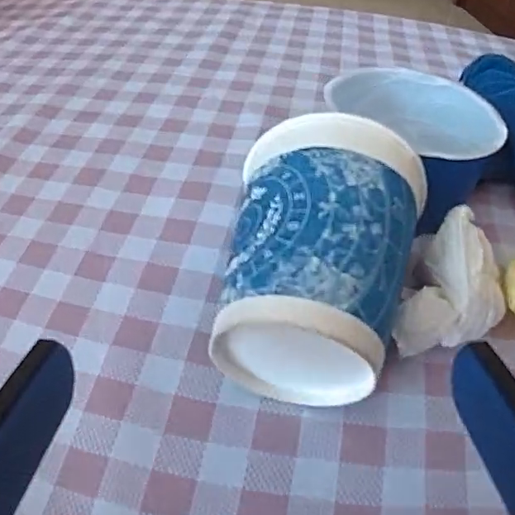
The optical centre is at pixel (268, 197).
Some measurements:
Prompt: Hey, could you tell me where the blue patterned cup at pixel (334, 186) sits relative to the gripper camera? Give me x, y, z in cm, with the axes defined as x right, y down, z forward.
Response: (2.4, -0.7, 15.8)

